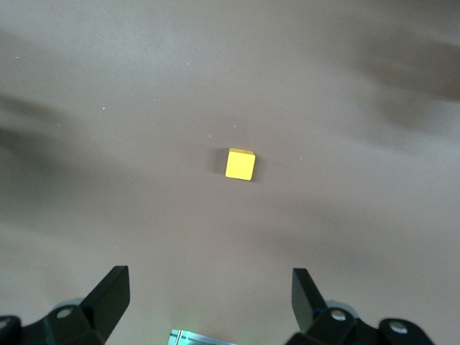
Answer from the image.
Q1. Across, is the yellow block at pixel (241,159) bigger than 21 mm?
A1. Yes.

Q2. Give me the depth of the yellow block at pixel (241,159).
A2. About 52.8 cm.

